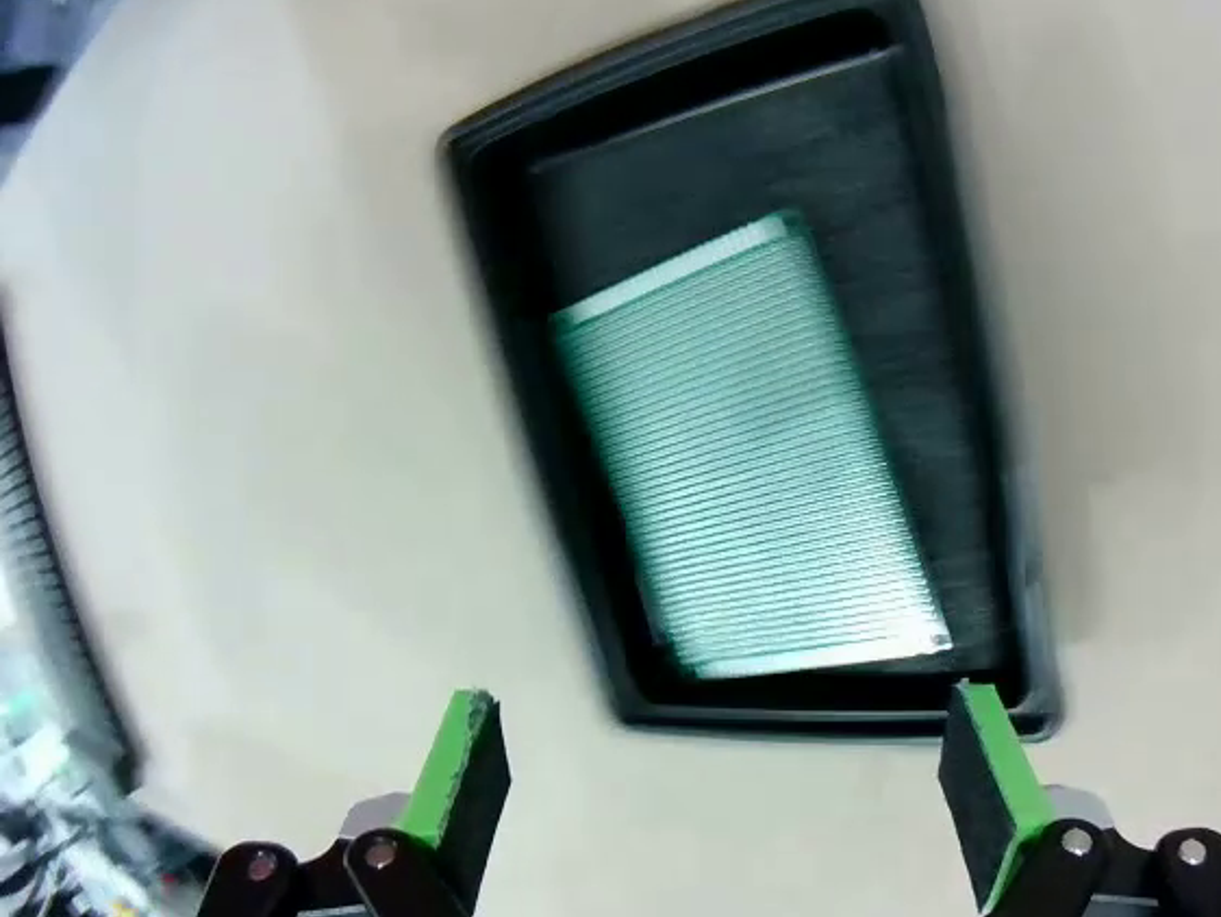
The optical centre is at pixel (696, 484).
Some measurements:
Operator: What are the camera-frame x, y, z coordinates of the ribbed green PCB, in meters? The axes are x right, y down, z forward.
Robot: 0.014, -0.010, 0.211
